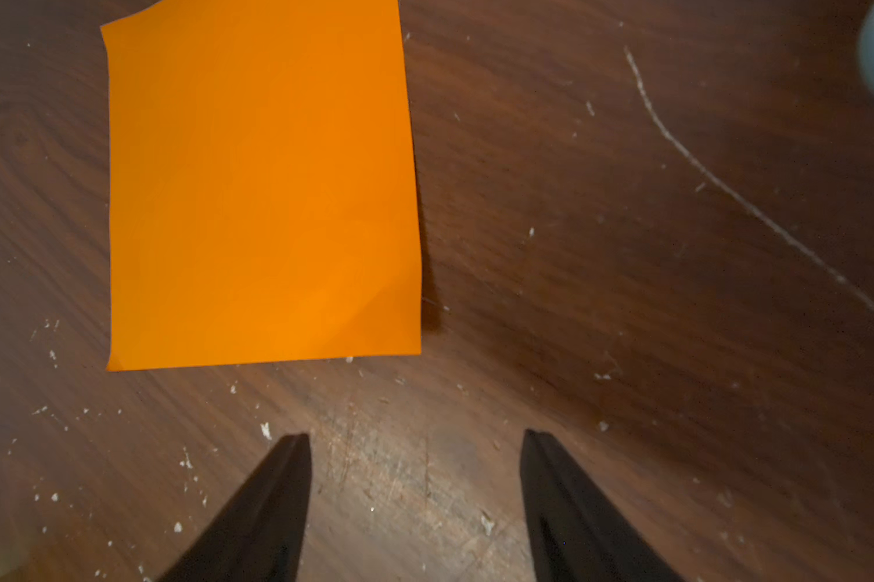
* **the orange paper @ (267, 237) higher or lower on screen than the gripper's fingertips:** higher
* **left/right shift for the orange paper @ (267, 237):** left: 6.3 centimetres
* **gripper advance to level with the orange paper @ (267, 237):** 10.1 centimetres
